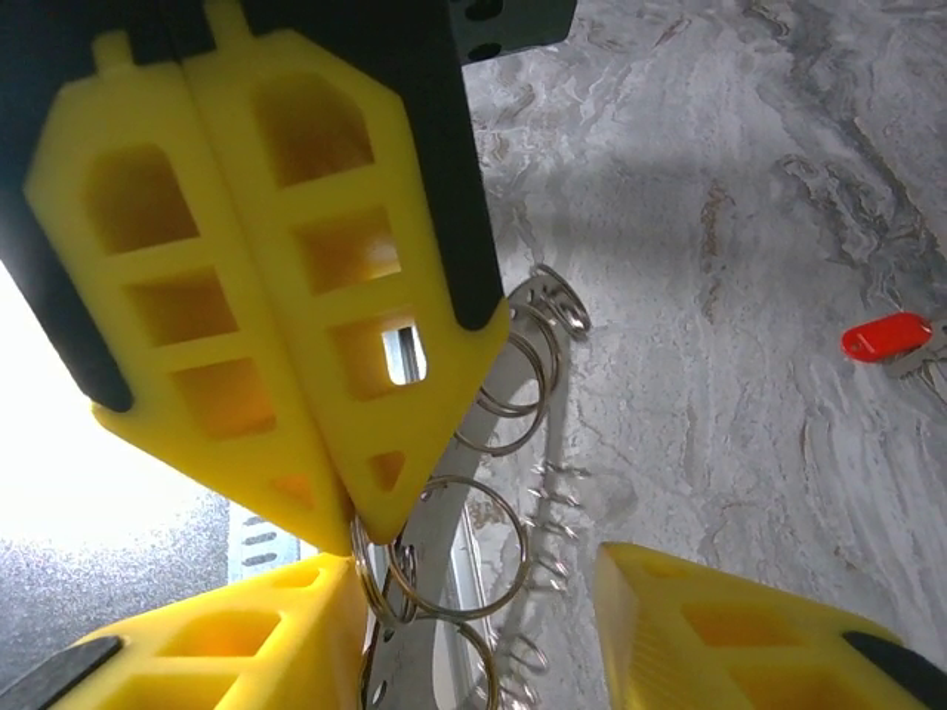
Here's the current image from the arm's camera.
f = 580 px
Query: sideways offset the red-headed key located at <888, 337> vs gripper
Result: 9.0 inches right.
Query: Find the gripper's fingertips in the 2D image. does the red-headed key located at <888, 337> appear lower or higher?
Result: Higher.
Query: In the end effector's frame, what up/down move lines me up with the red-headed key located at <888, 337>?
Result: 2.1 inches down.
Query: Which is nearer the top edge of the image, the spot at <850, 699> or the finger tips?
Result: The finger tips.
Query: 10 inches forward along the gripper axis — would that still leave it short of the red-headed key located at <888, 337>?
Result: No
